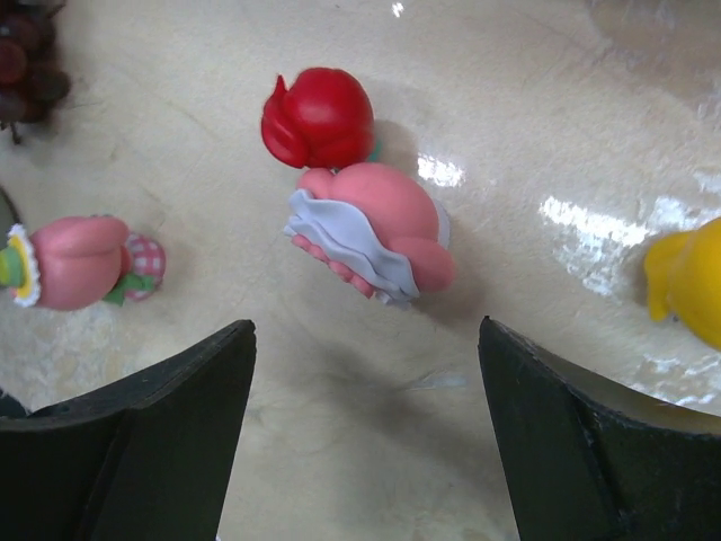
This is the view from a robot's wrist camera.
Operator: Estimate the small red toy at (317, 124)'s real width, not how big it looks in the image. In cm, please. Digits only.
Robot: 3.6
Operator: Could you tell me whether the pink-and-white toy at (366, 220) would fit into a gap 8 cm wide? True or false?
Robot: true
Operator: Report the longest visible dimension of the pink-and-white toy at (366, 220). In cm, please. Digits only.
Robot: 5.7
